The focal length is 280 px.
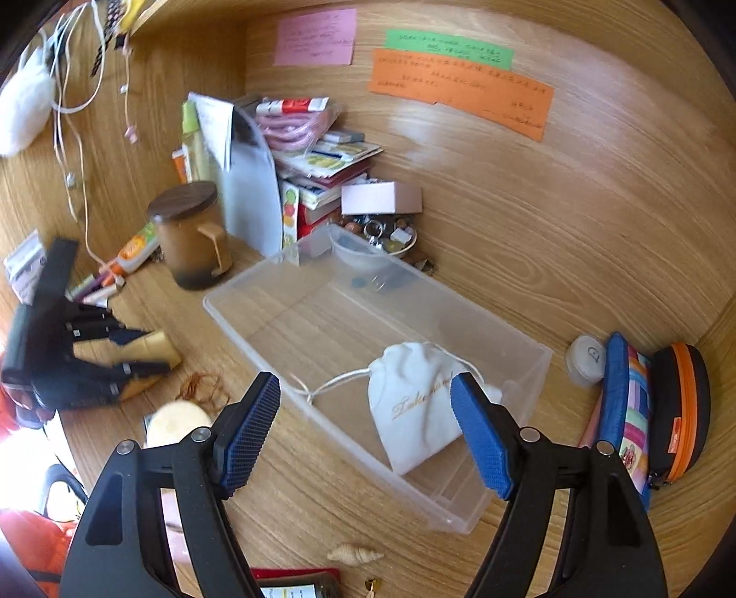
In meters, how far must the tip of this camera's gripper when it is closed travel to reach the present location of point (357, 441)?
0.118

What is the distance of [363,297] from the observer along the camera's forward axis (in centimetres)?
33.0

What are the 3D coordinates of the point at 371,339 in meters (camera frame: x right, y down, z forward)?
(0.008, 0.035, 0.292)

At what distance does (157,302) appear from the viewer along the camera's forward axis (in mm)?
295

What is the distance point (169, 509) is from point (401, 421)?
19.0cm

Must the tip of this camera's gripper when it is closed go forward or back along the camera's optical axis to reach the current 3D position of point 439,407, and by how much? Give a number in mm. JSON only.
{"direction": "forward", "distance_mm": 70}

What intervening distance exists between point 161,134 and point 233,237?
21.7 centimetres

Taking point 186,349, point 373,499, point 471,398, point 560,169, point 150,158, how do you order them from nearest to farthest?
point 471,398 < point 373,499 < point 560,169 < point 186,349 < point 150,158

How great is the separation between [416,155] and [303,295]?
214 mm

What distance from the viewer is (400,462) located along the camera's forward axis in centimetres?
17.6

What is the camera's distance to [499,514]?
17.3cm

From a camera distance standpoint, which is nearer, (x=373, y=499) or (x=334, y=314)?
(x=373, y=499)

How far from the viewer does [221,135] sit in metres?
0.215

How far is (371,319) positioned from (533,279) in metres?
0.203

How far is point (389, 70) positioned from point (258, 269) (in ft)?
0.888

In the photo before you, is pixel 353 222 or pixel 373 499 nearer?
pixel 373 499

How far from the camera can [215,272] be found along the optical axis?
0.306 m

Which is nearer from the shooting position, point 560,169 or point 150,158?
point 560,169

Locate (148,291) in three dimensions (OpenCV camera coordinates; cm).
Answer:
(-29.4, -2.0, 30.7)

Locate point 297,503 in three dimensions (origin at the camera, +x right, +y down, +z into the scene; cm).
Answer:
(-5.1, 15.3, 17.7)

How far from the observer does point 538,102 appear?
183 millimetres

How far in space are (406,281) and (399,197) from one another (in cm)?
9.4

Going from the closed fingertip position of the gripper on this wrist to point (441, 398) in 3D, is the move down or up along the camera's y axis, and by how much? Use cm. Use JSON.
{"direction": "down", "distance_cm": 3.5}

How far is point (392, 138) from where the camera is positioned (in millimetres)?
305

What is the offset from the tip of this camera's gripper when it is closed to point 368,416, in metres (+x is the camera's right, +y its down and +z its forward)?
(0.003, 0.060, 0.104)

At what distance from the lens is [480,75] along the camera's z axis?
7.79 inches

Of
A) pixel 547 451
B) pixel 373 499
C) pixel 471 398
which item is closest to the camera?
pixel 547 451
